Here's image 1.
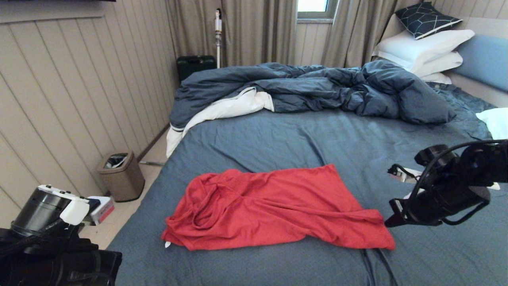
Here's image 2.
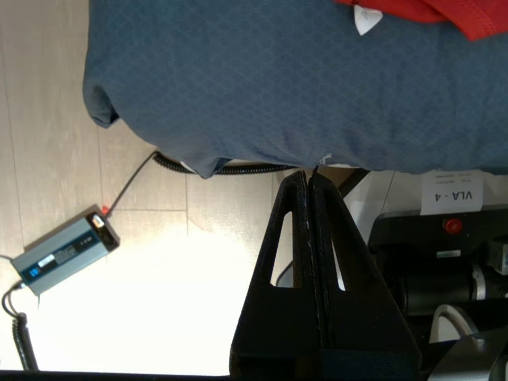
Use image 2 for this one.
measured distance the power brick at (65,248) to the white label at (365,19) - 0.881 metres
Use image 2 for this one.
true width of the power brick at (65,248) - 0.123 metres
